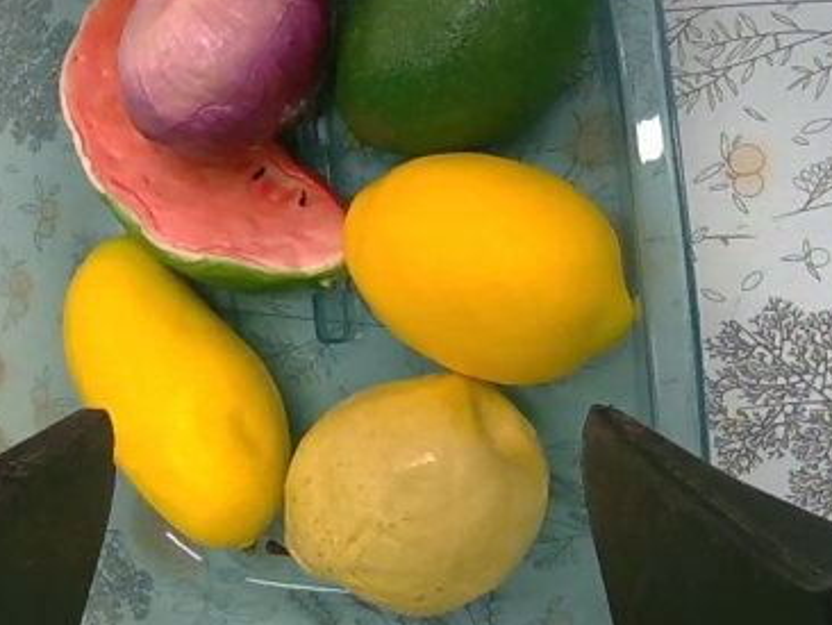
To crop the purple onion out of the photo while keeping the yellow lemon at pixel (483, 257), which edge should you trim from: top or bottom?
top

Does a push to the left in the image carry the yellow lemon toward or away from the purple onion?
toward

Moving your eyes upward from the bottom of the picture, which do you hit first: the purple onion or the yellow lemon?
the yellow lemon

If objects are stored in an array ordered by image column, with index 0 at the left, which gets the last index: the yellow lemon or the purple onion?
the yellow lemon

